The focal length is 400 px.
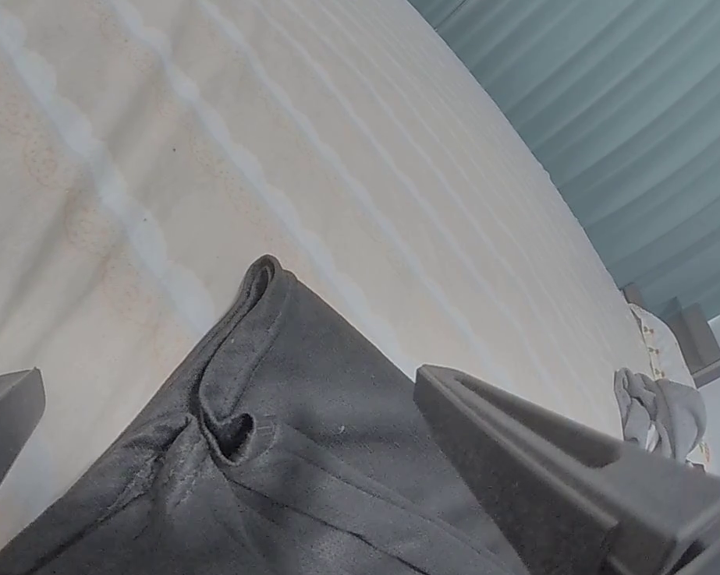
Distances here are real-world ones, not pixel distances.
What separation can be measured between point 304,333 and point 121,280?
7.7 centimetres

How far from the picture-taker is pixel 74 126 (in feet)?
0.384

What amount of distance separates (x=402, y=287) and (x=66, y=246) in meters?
0.192

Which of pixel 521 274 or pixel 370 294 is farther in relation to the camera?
pixel 521 274

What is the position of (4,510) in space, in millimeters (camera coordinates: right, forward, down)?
(-79, 71, 62)

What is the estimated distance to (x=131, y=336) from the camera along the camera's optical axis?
0.115 metres

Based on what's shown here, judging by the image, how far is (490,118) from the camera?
2.974ft

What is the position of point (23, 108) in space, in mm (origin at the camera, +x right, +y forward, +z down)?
(-118, 101, -60)

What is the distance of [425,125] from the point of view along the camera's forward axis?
0.453 meters

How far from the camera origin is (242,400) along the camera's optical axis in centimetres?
13.9

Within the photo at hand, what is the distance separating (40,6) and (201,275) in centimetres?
15.0

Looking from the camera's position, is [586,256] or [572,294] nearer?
[572,294]

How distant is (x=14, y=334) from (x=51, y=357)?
1.2 centimetres

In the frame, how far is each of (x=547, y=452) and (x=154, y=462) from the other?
96 mm

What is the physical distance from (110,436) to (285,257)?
0.361ft

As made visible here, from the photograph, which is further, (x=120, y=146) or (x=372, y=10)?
(x=372, y=10)

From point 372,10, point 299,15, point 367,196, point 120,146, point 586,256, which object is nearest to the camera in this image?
point 120,146

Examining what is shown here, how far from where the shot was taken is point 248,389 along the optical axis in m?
0.142

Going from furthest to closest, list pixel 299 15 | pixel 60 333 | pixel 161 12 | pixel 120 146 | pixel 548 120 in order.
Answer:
pixel 548 120 > pixel 299 15 > pixel 161 12 > pixel 120 146 > pixel 60 333

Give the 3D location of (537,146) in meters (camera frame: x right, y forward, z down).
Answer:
(0.702, 1.505, -0.498)

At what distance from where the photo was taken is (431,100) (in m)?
0.538

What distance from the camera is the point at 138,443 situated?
0.103 m

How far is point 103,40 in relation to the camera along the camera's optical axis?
0.460 feet
